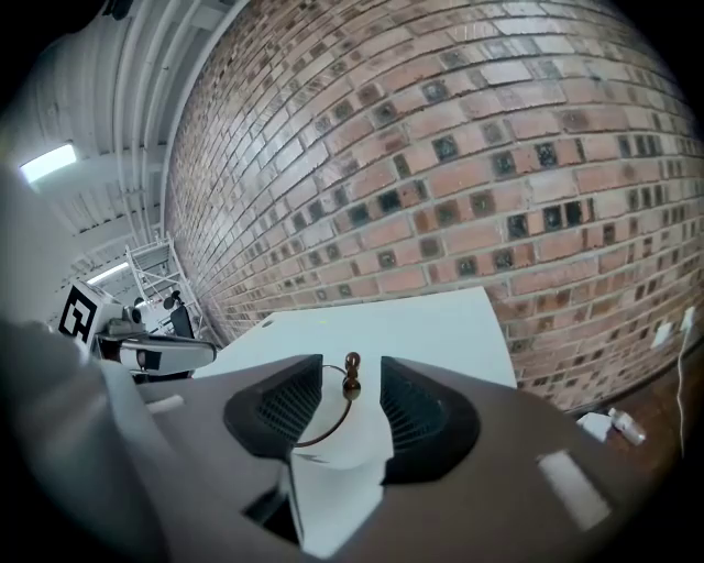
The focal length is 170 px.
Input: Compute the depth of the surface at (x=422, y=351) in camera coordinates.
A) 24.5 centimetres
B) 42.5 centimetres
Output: A
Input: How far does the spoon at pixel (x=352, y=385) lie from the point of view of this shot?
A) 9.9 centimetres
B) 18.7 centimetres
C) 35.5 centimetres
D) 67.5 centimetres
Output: A
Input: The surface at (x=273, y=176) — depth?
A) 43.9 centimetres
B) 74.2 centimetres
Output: A
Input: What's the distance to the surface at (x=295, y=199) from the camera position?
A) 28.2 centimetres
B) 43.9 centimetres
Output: B
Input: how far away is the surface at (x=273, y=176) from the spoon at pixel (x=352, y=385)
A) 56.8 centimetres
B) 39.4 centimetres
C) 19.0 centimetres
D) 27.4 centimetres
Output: A
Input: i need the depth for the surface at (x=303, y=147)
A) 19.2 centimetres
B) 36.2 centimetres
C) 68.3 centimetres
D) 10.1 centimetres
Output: B
